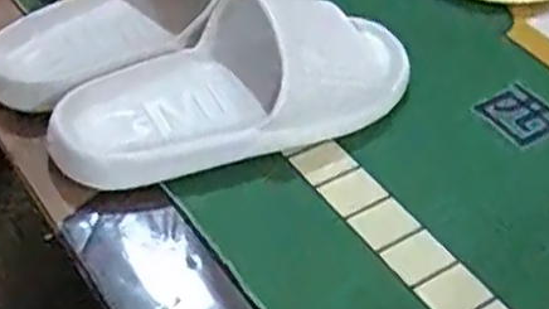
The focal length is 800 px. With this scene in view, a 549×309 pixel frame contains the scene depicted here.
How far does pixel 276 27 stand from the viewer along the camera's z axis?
1.757ft

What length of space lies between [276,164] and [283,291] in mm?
93

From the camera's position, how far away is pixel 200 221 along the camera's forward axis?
492mm

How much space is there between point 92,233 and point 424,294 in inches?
7.84

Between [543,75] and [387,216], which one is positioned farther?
[543,75]

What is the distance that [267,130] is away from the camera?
518 millimetres

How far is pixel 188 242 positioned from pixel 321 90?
138 mm

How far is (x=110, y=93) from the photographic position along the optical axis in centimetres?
53.2

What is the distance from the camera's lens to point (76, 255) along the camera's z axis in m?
0.466

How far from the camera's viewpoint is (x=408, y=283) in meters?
0.465

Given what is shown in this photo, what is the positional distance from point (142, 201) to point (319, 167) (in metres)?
0.118

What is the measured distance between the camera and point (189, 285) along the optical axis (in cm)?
46.6

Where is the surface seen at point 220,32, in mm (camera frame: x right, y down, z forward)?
(-38, -86, 565)

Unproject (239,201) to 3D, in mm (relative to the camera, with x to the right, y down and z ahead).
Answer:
(-22, 29, 503)

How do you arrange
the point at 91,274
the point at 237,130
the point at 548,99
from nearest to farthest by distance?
the point at 91,274 < the point at 237,130 < the point at 548,99

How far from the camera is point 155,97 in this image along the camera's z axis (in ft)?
1.770

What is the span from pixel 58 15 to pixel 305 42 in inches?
7.40

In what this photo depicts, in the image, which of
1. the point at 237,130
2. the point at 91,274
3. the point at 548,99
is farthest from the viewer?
the point at 548,99

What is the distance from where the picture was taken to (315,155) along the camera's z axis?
0.531 metres

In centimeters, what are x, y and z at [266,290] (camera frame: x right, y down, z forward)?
(-0.5, 8.0, 46.7)

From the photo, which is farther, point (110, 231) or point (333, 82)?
point (333, 82)

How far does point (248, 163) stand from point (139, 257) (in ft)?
0.320

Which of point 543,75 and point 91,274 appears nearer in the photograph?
point 91,274
